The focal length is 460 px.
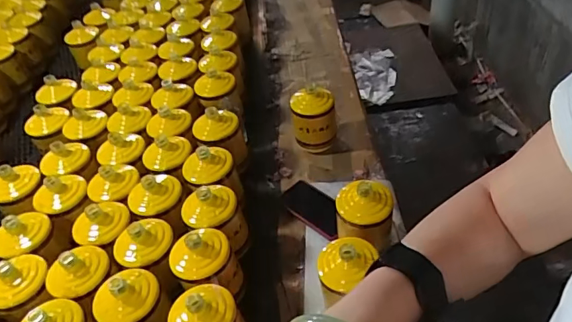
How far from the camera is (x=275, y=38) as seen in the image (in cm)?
156.3

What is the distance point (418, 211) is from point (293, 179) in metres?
1.226

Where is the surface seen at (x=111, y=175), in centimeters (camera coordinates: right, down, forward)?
(-32.7, 2.8, 89.4)

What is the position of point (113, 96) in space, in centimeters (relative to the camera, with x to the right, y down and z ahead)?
(-40.9, -15.3, 114.5)

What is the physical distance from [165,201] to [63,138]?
376 millimetres

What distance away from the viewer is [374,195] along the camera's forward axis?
0.775 metres

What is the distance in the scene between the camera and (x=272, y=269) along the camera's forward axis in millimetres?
879

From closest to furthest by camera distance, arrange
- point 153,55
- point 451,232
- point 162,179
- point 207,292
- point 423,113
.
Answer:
point 451,232, point 207,292, point 162,179, point 153,55, point 423,113

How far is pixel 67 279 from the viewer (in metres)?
0.744

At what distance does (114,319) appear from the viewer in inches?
27.16

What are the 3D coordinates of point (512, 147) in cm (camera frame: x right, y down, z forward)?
(124.3, -7.5, 244.4)

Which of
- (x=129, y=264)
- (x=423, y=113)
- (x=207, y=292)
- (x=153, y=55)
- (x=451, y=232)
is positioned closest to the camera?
(x=451, y=232)

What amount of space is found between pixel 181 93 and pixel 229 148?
188 mm

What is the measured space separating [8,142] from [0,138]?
0.066 ft

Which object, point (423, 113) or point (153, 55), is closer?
point (153, 55)

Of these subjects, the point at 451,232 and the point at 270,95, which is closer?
the point at 451,232

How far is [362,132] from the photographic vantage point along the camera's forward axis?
1151 millimetres

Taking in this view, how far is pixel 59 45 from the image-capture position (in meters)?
1.576

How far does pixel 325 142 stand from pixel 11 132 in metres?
0.883

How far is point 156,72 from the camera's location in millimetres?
1192

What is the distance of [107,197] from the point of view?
901 mm

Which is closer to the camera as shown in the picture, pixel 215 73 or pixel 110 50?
pixel 215 73

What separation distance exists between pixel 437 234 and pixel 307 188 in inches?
26.79
